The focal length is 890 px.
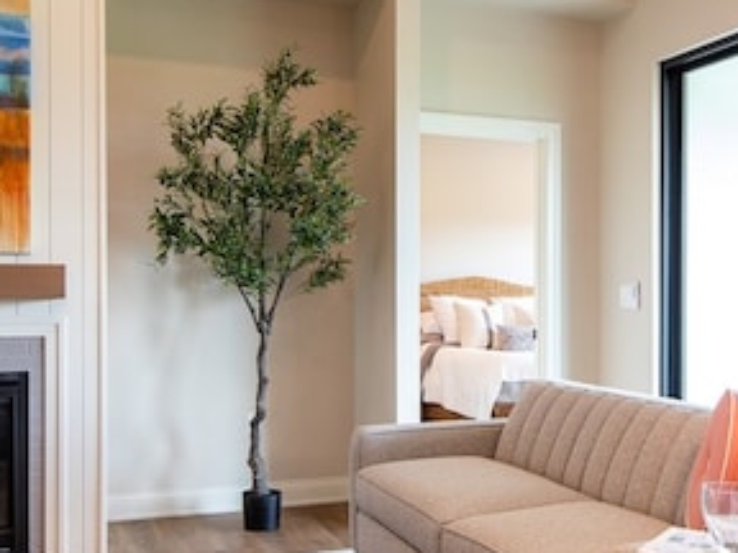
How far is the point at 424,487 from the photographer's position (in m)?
2.94

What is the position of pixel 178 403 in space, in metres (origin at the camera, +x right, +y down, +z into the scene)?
(-0.97, 0.66, 4.59)

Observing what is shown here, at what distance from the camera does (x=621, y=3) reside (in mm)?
4759

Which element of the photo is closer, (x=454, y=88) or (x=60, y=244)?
(x=60, y=244)

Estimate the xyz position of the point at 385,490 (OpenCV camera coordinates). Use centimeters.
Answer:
(6, 75, 307)

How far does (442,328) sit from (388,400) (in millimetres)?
2929

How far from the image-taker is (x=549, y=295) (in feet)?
16.4

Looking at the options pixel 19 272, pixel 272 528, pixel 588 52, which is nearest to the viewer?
pixel 19 272

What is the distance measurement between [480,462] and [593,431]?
0.49 metres

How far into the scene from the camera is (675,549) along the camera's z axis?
164cm

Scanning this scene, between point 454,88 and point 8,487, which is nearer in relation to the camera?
point 8,487

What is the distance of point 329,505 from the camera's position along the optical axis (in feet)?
15.5

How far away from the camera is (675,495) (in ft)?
8.25

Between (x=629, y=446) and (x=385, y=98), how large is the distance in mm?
2329

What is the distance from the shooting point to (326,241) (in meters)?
4.21

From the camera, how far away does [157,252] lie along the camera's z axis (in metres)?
4.53

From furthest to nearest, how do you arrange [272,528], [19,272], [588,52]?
[588,52]
[272,528]
[19,272]

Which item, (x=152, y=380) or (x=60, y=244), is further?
(x=152, y=380)

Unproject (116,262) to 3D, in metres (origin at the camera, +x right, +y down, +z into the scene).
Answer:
(-1.24, -0.06, 4.49)

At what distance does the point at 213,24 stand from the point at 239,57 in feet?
0.67

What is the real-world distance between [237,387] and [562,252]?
77.0 inches

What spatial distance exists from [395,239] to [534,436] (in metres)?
1.39

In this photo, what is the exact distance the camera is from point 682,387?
453 cm
